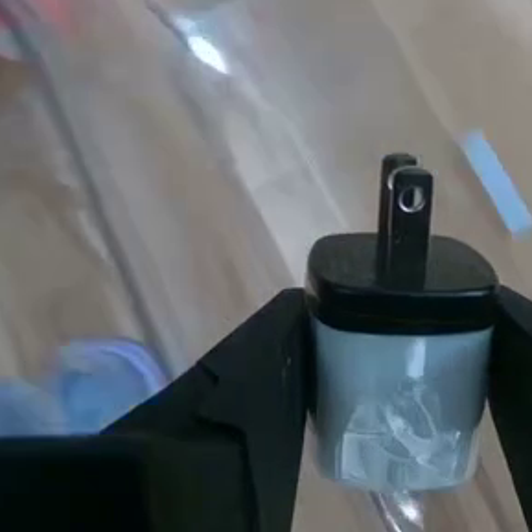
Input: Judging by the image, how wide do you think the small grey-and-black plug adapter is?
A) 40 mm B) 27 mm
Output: B)
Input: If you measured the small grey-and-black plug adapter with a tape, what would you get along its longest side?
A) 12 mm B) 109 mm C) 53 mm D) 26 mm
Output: C)
